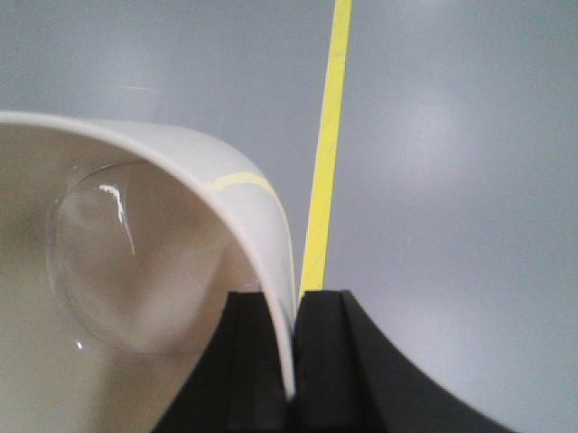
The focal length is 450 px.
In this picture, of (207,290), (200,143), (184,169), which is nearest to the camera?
(184,169)

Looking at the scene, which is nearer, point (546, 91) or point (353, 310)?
point (353, 310)

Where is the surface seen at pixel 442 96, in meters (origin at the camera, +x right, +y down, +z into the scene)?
(0.469, -0.321, 1.371)

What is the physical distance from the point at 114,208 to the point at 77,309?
0.157 feet

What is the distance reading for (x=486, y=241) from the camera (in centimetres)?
115.5

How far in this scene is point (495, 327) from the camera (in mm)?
1053

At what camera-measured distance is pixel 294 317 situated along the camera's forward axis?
103mm

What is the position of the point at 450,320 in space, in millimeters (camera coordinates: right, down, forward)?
(383, 282, 1064)

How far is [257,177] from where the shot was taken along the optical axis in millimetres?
160

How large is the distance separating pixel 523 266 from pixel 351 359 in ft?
3.878

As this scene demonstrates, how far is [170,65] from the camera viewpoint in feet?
4.837

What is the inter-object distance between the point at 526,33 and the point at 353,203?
2.844 ft

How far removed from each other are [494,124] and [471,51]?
0.295 meters

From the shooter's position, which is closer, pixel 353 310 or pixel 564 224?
pixel 353 310

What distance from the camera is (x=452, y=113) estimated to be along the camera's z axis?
1340 mm

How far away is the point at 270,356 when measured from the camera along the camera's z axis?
8.8 centimetres

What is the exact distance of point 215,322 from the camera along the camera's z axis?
0.189 meters
